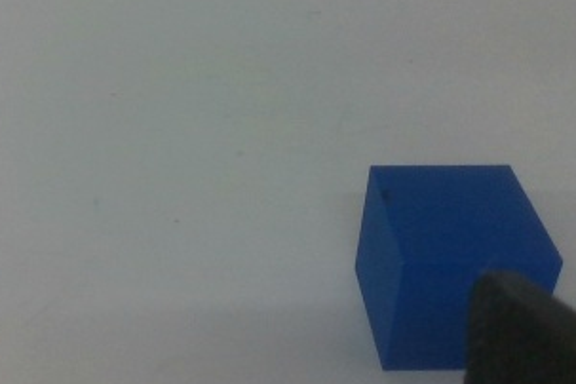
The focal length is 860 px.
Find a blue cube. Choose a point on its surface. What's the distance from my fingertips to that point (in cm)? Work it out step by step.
Where the fingertips would meet: pixel (212, 348), depth ≈ 11.9 cm
Blue cube: pixel (455, 265), depth ≈ 26.6 cm
Forward = object depth - fingertip depth = 26.6 - 11.9 = 14.7 cm
Right of the fingertips ≈ 8.0 cm
Down from the fingertips ≈ 1.2 cm
Distance = sqrt(forward^2 + right^2 + down^2) = sqrt(14.7^2 + 8.0^2 + 1.2^2) = 16.8 cm
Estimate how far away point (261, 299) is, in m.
0.322
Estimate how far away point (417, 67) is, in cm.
46.7
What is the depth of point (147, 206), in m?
0.368
